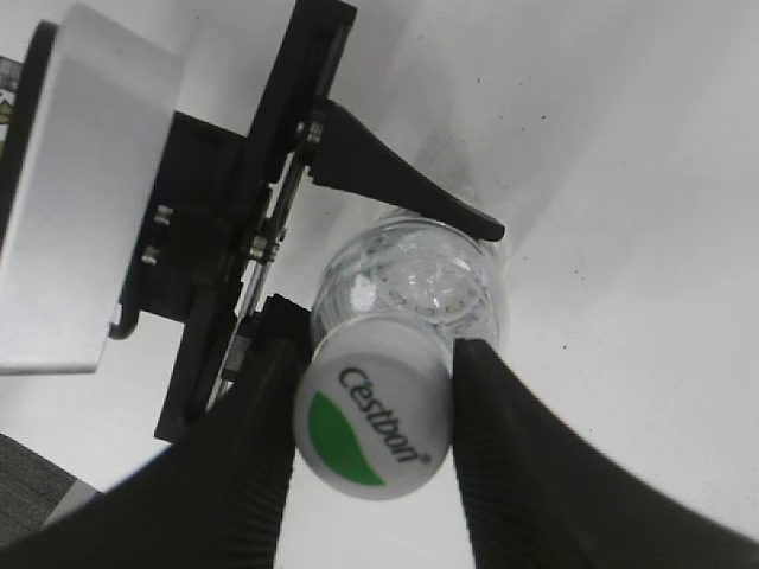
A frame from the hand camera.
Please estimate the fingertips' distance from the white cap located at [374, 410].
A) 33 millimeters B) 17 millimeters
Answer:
B
